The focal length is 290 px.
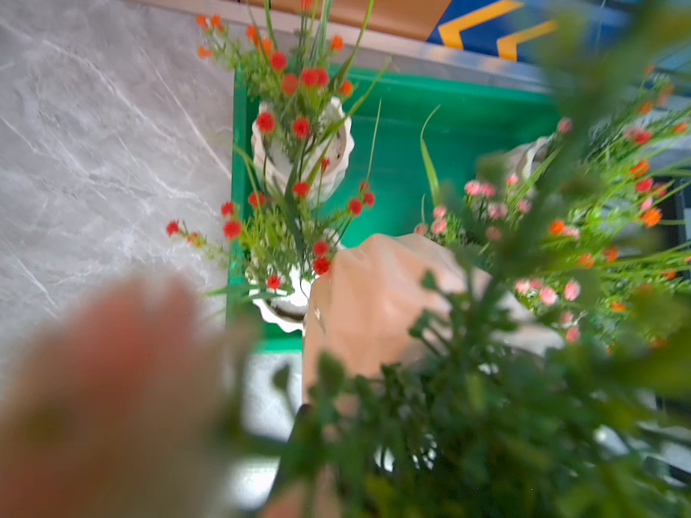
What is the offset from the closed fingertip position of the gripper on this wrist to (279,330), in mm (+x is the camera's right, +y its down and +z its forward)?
(-54, 9, 156)

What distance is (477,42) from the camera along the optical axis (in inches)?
15.14

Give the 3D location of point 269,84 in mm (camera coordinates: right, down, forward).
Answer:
(-46, -98, 170)

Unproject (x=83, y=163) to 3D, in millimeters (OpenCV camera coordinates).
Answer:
(-257, -87, 268)

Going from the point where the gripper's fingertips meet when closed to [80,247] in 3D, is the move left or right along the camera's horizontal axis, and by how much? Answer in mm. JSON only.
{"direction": "left", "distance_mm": 249}

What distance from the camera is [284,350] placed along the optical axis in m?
0.24

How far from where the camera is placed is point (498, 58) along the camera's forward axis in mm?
405

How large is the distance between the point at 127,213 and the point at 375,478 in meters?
0.32

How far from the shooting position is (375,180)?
0.34m

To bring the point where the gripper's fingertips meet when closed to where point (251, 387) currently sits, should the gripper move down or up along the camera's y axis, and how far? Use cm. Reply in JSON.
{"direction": "down", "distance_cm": 7.4}

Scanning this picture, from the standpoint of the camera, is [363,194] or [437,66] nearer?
[363,194]

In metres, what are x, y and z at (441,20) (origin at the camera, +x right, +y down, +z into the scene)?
(0.114, -0.270, 0.354)

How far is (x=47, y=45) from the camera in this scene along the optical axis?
0.27 metres

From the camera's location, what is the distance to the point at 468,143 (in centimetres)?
36.6

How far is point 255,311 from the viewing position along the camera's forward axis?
0.25 metres

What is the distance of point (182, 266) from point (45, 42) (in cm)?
24.5

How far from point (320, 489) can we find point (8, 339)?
0.35 m

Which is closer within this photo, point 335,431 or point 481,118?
point 335,431

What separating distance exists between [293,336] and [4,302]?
0.27 m

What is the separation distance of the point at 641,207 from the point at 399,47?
0.977ft

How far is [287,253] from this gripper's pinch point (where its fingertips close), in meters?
0.10

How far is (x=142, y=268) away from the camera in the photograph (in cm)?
27.5

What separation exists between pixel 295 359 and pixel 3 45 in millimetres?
405

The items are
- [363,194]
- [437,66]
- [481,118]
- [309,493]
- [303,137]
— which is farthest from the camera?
[437,66]

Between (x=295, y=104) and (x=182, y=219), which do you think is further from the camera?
(x=182, y=219)

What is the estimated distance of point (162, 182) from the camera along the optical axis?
0.28 metres

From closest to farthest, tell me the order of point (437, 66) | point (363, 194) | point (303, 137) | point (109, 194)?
1. point (303, 137)
2. point (363, 194)
3. point (109, 194)
4. point (437, 66)
